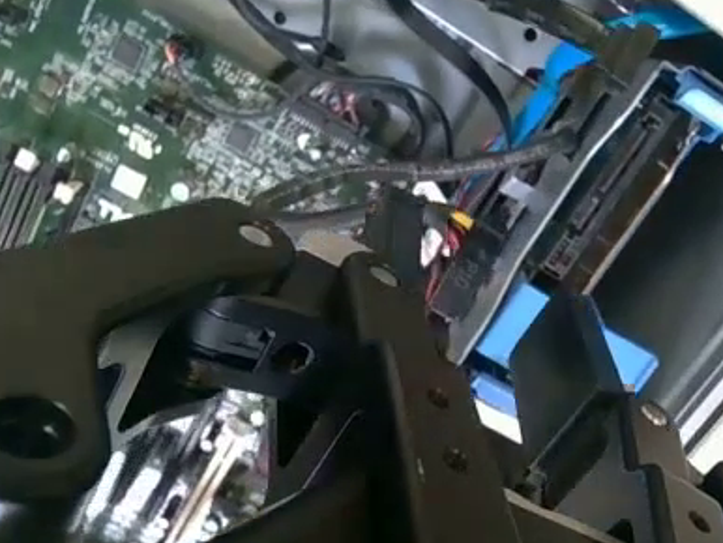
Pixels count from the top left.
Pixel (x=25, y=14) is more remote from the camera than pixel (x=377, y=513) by 0.268 m.
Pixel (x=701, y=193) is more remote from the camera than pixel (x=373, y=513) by 0.208 m.
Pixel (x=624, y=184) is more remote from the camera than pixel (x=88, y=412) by 0.139 m.
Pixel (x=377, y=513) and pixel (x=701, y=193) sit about 0.255 m from each other.
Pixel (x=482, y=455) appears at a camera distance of 0.084 m.
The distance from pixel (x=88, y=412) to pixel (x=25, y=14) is 0.325 m.
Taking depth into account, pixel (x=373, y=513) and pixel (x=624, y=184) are 0.160 m apart.
